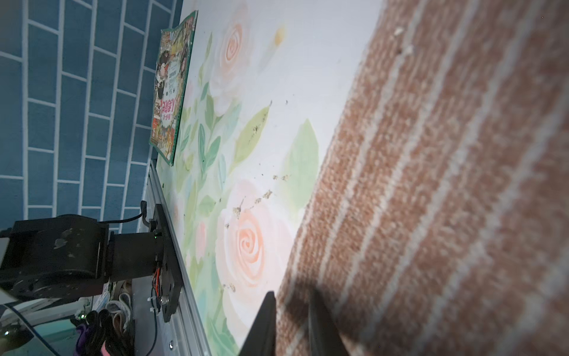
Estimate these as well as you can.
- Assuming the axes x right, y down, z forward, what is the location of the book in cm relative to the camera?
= (-19.4, -23.9, 35.6)
